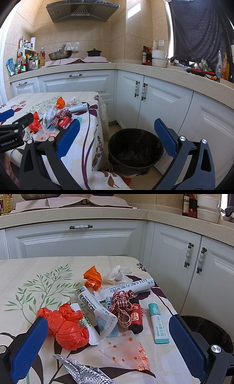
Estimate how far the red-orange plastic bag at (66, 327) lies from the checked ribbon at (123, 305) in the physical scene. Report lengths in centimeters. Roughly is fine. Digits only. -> 10
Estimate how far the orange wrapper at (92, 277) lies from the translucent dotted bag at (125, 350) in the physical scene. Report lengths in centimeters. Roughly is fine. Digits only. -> 19
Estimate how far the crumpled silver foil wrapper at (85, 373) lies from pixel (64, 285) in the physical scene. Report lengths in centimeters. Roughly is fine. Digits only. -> 24
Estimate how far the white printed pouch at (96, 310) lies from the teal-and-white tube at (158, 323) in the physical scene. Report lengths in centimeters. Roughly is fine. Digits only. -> 11
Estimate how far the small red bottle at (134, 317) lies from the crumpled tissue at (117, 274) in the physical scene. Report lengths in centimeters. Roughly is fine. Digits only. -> 16
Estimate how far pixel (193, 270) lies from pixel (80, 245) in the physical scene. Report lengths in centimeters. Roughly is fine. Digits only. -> 59
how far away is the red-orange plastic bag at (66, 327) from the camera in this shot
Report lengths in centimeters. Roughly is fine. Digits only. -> 18
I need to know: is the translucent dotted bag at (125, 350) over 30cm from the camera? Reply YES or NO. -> NO.
